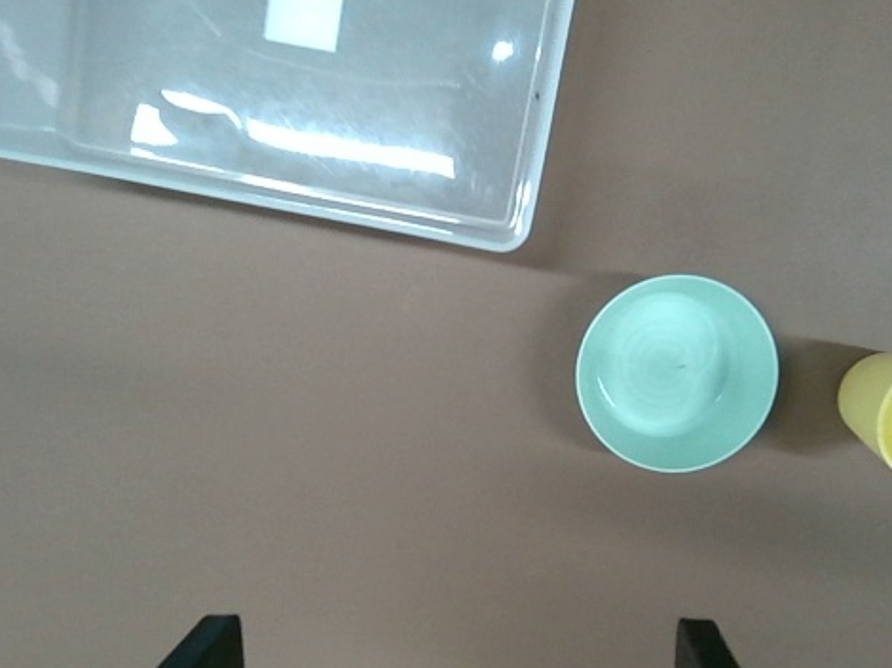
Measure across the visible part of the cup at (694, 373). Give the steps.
Physical size: about 12.0 cm
Edge pixels: (577, 373), (777, 373)
Apparent size = 777 - 577 = 200 px
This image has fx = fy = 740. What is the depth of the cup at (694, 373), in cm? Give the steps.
Depth = focal length * physical size / apparent size = 740 * 12.0 / 200 = 44.4 cm
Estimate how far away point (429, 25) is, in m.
0.448
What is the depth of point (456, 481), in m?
0.500
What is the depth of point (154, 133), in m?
0.465
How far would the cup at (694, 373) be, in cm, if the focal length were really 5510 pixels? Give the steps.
Depth = focal length * physical size / apparent size = 5510 * 12.0 / 200 = 330.6 cm
